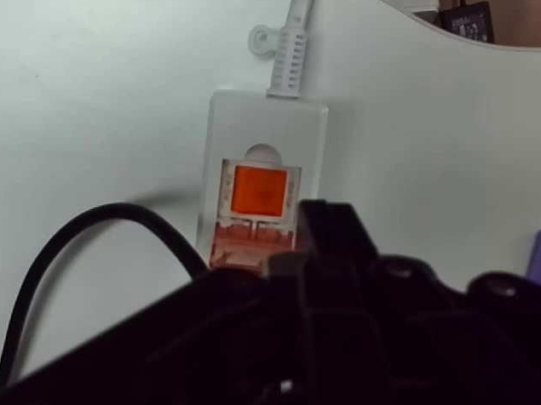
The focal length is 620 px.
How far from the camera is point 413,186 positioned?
0.976ft

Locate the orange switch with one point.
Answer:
(260, 192)

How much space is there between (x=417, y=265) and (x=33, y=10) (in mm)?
223

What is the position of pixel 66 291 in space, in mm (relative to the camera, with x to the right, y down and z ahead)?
(-102, 44, 306)

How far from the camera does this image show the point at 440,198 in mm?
299

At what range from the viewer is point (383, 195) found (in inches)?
11.74

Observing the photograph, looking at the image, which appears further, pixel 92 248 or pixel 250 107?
pixel 92 248

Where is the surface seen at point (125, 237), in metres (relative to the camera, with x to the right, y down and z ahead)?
(-0.071, 0.017, 0.300)

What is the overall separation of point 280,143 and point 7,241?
0.15 meters

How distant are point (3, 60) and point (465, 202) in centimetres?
22.6

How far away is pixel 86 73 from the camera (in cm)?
28.4

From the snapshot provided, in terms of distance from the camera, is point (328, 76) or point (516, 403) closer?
point (516, 403)

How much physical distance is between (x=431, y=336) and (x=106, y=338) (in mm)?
52

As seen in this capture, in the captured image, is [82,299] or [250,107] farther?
[82,299]

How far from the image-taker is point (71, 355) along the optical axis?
3.87 inches

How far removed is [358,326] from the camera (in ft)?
0.34

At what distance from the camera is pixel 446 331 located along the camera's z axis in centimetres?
10.3

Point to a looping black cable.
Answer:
(16, 315)

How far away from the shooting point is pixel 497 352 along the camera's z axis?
0.10 m
